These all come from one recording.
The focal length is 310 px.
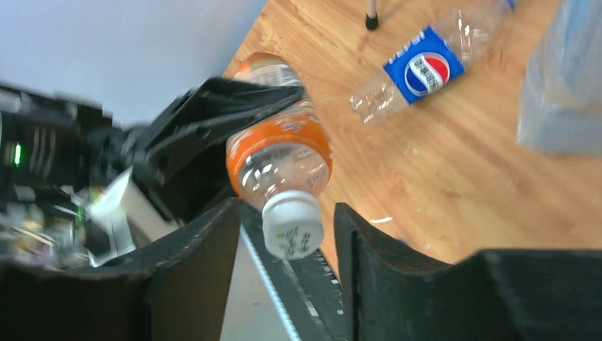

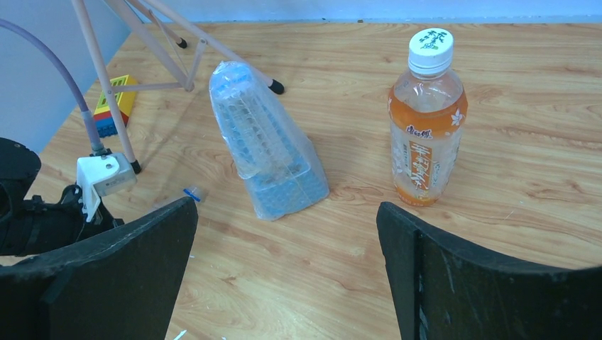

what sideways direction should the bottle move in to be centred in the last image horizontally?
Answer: left
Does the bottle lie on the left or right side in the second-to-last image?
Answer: right
